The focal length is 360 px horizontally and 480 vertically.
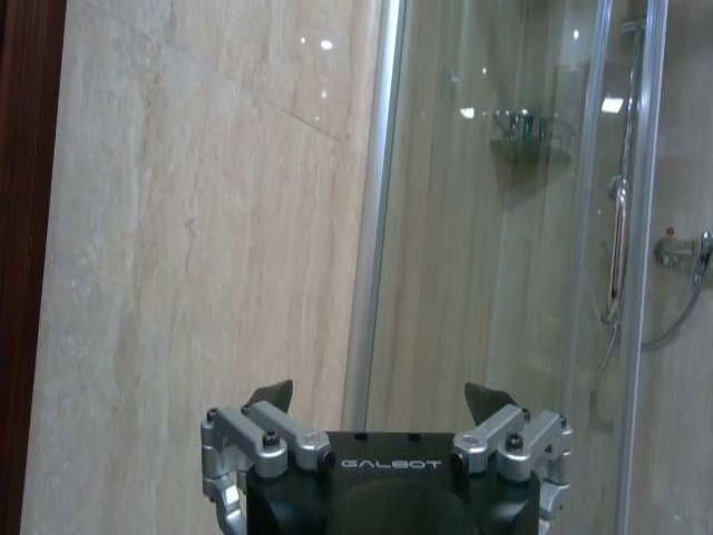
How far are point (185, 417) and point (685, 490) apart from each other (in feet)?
3.632

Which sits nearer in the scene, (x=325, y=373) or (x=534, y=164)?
(x=534, y=164)

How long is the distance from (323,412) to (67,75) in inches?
21.32

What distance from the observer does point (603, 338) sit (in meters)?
0.520

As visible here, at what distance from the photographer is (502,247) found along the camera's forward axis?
622 millimetres

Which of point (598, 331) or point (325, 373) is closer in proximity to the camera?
point (598, 331)

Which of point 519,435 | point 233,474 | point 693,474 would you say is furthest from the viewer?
point 693,474

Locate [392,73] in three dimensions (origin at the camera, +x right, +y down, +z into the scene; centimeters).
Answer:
(6.9, -31.5, 76.1)

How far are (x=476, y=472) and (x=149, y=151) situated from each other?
46.7cm

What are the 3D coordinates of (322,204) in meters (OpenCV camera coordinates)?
(-0.069, -0.095, 0.672)

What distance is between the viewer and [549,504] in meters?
0.142

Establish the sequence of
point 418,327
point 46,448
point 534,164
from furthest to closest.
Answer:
point 418,327, point 534,164, point 46,448

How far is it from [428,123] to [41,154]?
617mm

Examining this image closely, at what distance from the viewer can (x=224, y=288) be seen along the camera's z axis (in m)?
0.532

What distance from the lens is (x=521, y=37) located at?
654mm

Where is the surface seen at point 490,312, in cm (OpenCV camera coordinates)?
(22.4, 5.1, 62.2)

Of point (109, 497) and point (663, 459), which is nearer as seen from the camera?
point (109, 497)

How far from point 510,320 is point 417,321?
0.175m

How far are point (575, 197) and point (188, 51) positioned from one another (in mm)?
571

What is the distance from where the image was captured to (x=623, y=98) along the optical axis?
535 millimetres

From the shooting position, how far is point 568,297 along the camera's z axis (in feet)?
1.779

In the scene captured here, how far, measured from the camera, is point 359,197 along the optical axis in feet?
2.460

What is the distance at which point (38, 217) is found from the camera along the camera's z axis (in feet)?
1.174
